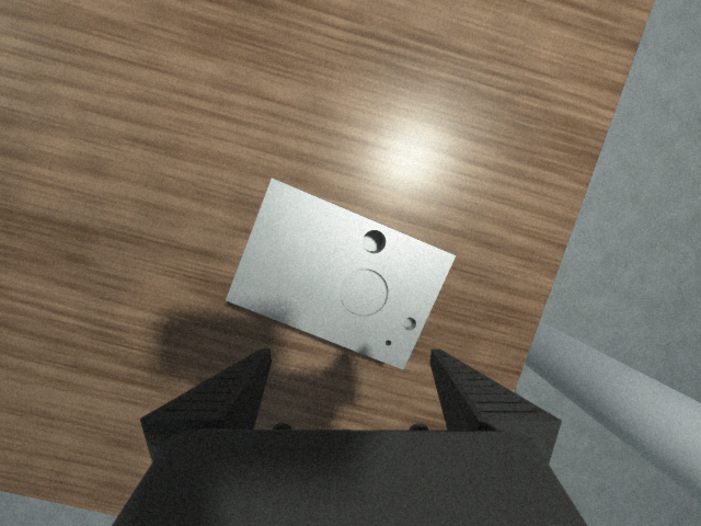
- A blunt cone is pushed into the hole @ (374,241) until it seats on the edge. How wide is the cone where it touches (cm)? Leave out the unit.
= 1.7
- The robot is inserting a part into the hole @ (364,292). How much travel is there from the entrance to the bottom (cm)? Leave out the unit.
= 0.3
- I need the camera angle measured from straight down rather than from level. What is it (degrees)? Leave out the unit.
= 7
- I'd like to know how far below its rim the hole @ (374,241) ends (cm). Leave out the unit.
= 2.0
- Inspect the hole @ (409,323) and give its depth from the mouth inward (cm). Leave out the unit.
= 0.9
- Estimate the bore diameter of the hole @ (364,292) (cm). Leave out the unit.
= 3.5
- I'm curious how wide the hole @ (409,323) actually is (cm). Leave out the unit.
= 1.0
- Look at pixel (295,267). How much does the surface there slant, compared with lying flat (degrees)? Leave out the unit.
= 0
